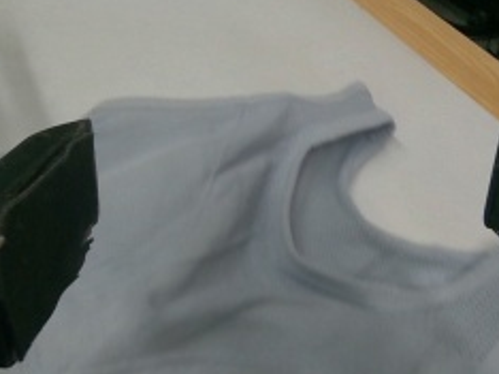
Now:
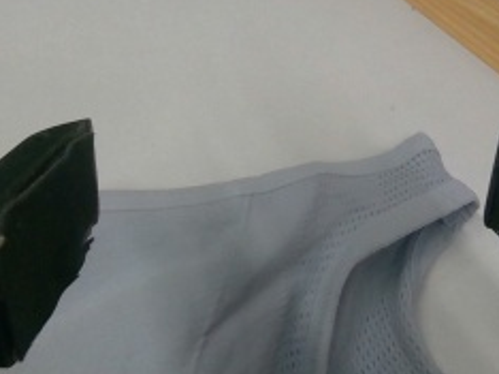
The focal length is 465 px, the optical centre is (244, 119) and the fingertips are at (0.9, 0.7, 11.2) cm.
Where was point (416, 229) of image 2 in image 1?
[350, 134]
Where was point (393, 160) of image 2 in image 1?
[338, 97]
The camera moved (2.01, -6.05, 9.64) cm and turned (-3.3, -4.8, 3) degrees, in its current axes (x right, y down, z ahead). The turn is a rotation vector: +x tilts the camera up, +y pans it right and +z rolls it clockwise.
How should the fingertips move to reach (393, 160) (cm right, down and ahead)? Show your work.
Same point in image 1: (338, 97)
Lens distortion: small
Corrected for the turn = (338, 97) rotated by (3.3, 4.8, -3) degrees = (378, 63)
Parallax in y = 63 - 160 = -97 px
Pixels from centre = 63 - 119 = -56 px
Depth = (focal length × move down - pixels from centre × move ahead) / parallax = (465 × (-6.05) - (-56) × 9.64) / (-97) = (-2813.25 - (-539.84)) / (-97) = -2273.41 / (-97) = 23.4 cm
Right of the camera = (x - centre x) × depth / focal length = (393 - 244) × 23.4 / 465 = 7.5 cm
Down from the camera = (y - centre y) × depth / focal length = (160 - 119) × 23.4 / 465 = 2.1 cm
Offset = (right, down, depth) - fingertips = (7.5, 2.1, 23.4) - (0.9, 0.7, 11.2) = (6.6, 1.4, 12.2) cm
Between the fingers? no
